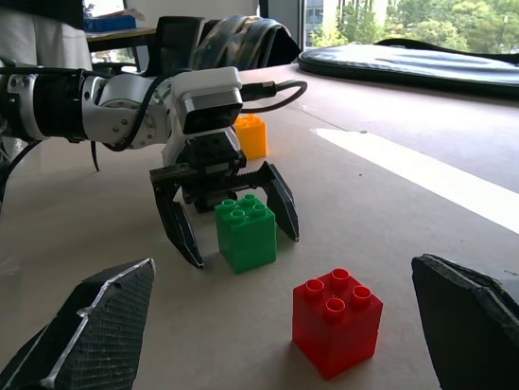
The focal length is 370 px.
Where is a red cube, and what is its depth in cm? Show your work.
Pixel: (337, 310)
Endpoints: (315, 279), (359, 362)
Span in pixels = √((359 - 315)² + (362 - 279)²) = 94 px
Actual span ≈ 4.5 cm
Depth = focal length × actual span / span in pixels = 370 × 4.5 / 94 = 17.7 cm
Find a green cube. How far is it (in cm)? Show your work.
Pixel: (246, 226)
Endpoints: (243, 197), (251, 268)
Span in pixels = √((251 - 243)² + (268 - 197)²) = 71 px
Actual span ≈ 4.7 cm
Depth = focal length × actual span / span in pixels = 370 × 4.7 / 71 = 24.5 cm
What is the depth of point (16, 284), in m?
0.251
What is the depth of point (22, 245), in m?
0.289
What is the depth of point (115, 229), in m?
0.298
